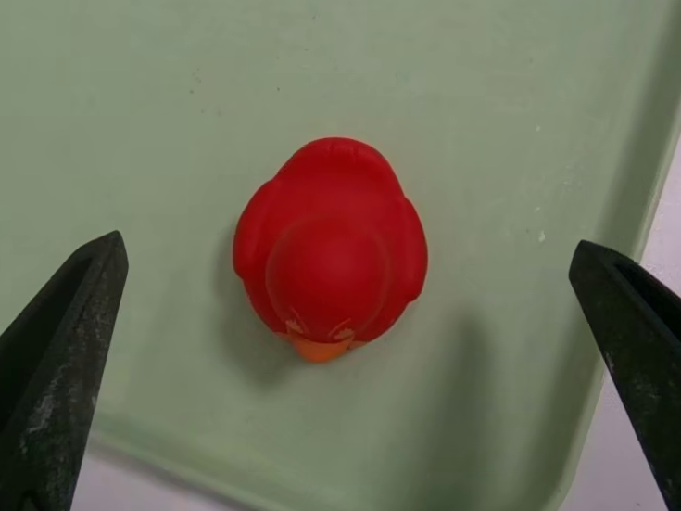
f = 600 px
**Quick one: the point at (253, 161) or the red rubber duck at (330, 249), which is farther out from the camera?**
point at (253, 161)

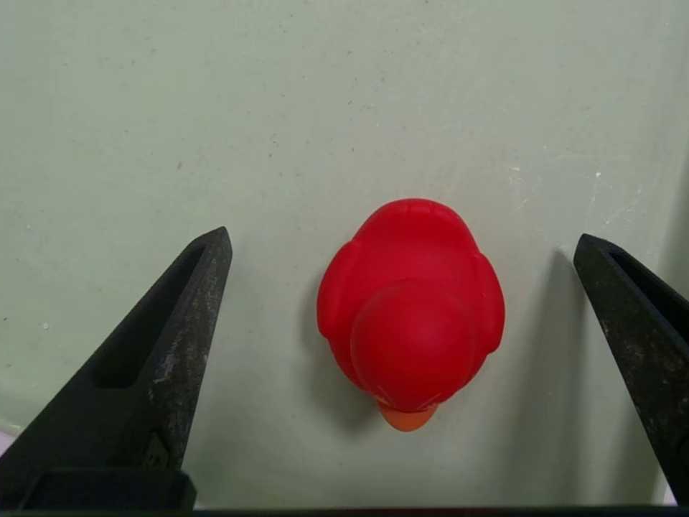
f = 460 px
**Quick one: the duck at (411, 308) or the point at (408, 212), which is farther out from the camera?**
point at (408, 212)

